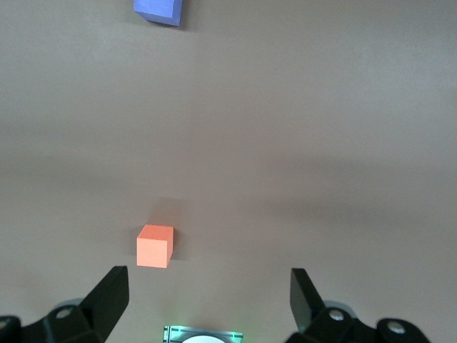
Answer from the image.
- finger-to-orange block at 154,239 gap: 41 cm.
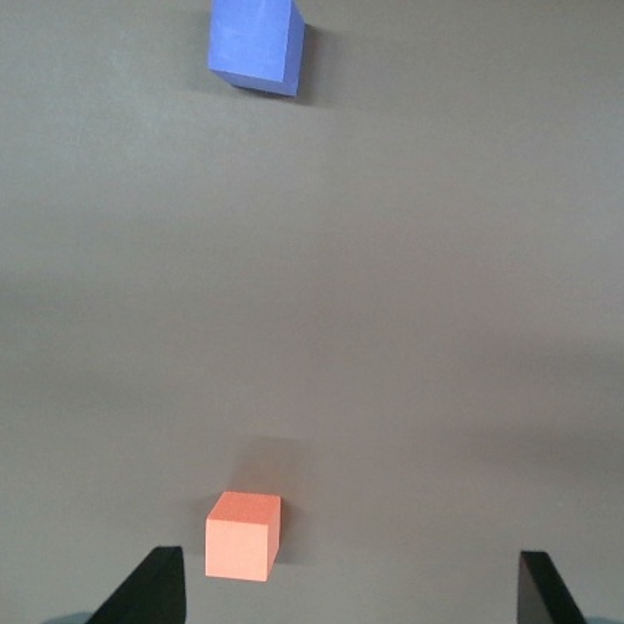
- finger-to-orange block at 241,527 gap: 42 cm.
